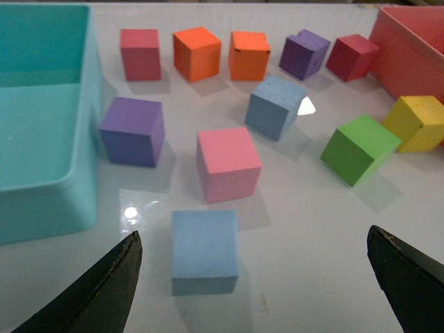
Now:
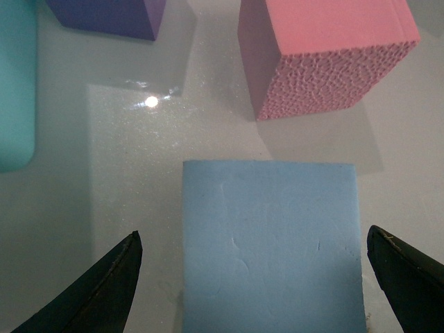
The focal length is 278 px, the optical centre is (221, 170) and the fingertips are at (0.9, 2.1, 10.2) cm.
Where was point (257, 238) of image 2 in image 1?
[199, 235]
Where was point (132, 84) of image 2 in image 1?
[144, 188]
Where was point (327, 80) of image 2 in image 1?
[232, 182]
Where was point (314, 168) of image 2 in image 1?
[220, 212]
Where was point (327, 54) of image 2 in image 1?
[227, 172]
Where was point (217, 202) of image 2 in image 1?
[185, 225]
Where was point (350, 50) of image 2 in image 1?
[235, 170]
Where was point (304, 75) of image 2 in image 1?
[221, 180]
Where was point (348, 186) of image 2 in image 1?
[232, 218]
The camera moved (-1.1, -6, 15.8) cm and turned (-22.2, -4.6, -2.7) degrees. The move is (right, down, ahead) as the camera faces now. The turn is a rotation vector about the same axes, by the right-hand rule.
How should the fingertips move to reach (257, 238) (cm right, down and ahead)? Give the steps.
Same point in image 1: (199, 235)
Lens distortion: small
With the camera's turn undone = (199, 235) rotated by (22.2, 4.6, 2.7) degrees = (221, 125)
Disparity in y = 125 - 238 = -113 px
Pixels from centre = 125 - 170 = -45 px
Depth = (focal length * move down - pixels from centre * move ahead) / disparity = (278 * (-6) - (-45) * 15.8) / (-113) = (-1668 - (-711)) / (-113) = -957 / (-113) = 8.5 cm
Right of the camera = (x - centre x) * depth / focal length = (257 - 221) * 8.5 / 278 = 1.1 cm
Down from the camera = (y - centre y) * depth / focal length = (238 - 170) * 8.5 / 278 = 2.1 cm
Offset = (right, down, depth) - fingertips = (1.1, 2.1, 8.5) - (0.9, 2.1, 10.2) = (0.2, 0.0, -1.7) cm
Between the fingers? yes
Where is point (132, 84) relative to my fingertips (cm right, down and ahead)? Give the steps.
Same point in image 1: (144, 188)
Lens distortion: small
With the camera's turn undone = (144, 188) rotated by (22.2, 4.6, 2.7) degrees = (166, 74)
Disparity in x = 166 - 132 = 34 px
Pixels from centre = 166 - 221 = -55 px
Depth = (focal length * move right - pixels from centre * move ahead) / disparity = (278 * (-1.1) - (-55) * 15.8) / 34 = (-305.8 - (-869)) / 34 = 563.2 / 34 = 16.6 cm
Right of the camera = (x - centre x) * depth / focal length = (132 - 221) * 16.6 / 278 = -5.3 cm
Down from the camera = (y - centre y) * depth / focal length = (84 - 170) * 16.6 / 278 = -5.1 cm
Offset = (right, down, depth) - fingertips = (-5.3, -5.1, 16.6) - (0.9, 2.1, 10.2) = (-6.2, -7.2, 6.4) cm
Between the fingers? no
